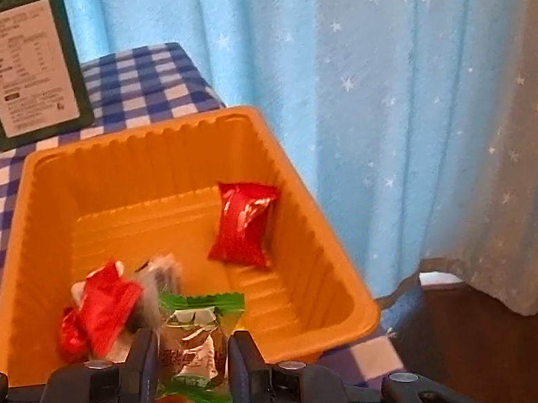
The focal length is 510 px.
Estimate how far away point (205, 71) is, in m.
0.888
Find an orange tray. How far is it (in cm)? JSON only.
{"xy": [126, 196], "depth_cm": 46.2}
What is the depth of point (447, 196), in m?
1.066
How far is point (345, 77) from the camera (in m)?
0.857
